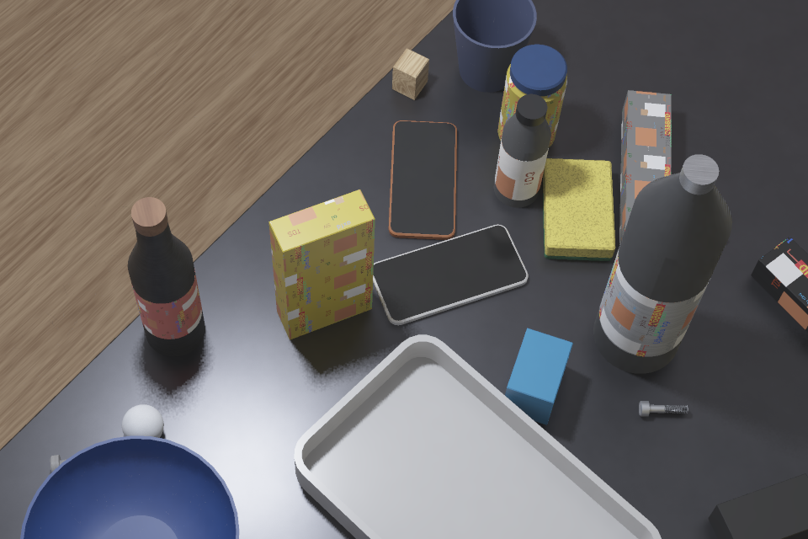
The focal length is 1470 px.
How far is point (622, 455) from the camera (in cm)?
143.6
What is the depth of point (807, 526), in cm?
136.6
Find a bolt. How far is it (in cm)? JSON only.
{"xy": [660, 408], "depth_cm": 144.9}
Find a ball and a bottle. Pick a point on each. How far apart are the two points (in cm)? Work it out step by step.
Ball: pixel (143, 422), depth ~ 139.3 cm
Bottle: pixel (523, 153), depth ~ 147.6 cm
Difference in the image plane ~ 44.8 cm
Depth difference = 147.6 - 139.3 = 8.3 cm
Straight-line distance = sqrt(difference in the image plane**2 + depth difference**2) = sqrt(44.8**2 + 8.3**2) = 45.6 cm
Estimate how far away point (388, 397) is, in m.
1.45
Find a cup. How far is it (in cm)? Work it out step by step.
Position in the image: (491, 30)
Edges: (456, 46), (526, 46)
Span in the image = 526 - 456 = 70 px
Physical span ~ 7.5 cm
Depth = focal length * physical span / span in the image = 1470 * 7.5 / 70 = 157.5 cm
